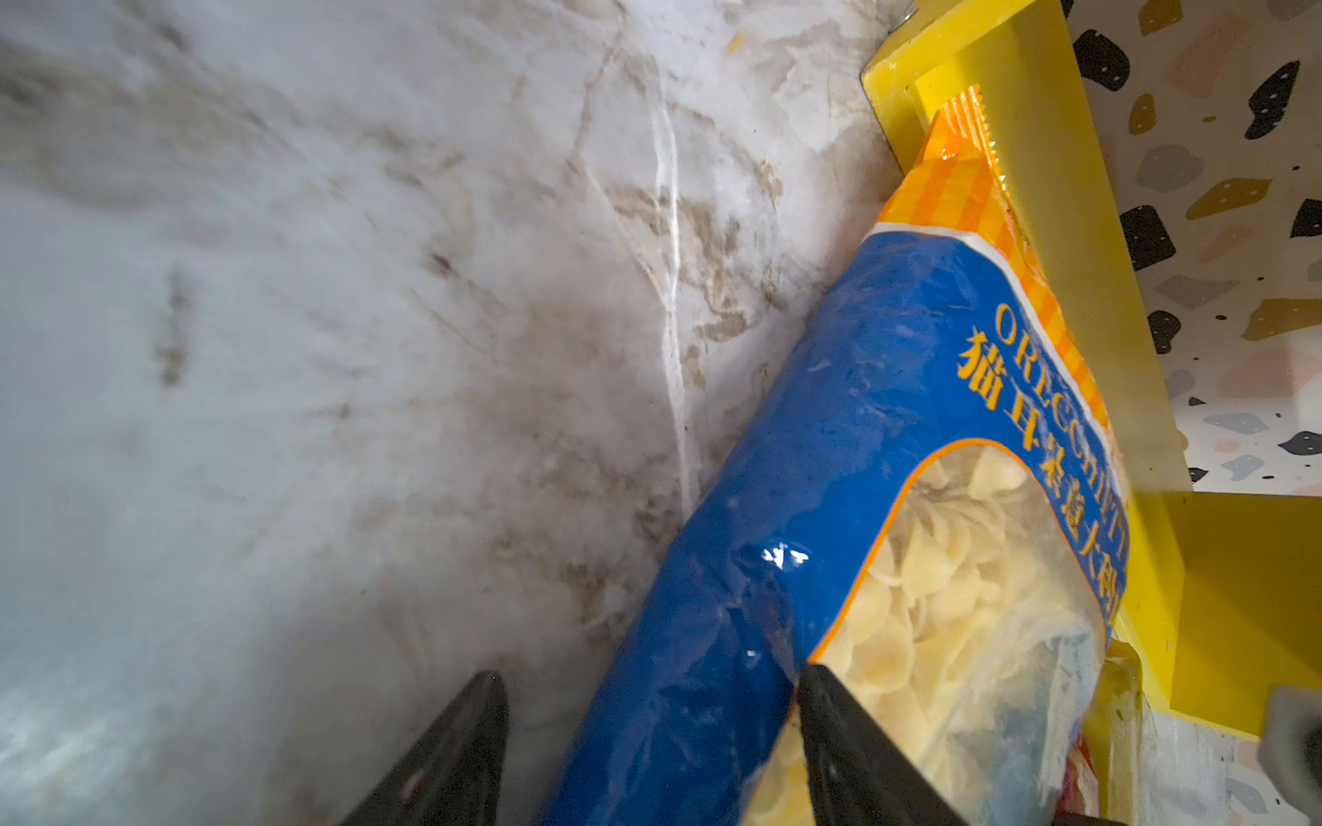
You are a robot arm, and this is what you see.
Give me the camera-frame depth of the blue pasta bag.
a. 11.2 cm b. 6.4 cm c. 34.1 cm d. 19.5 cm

a

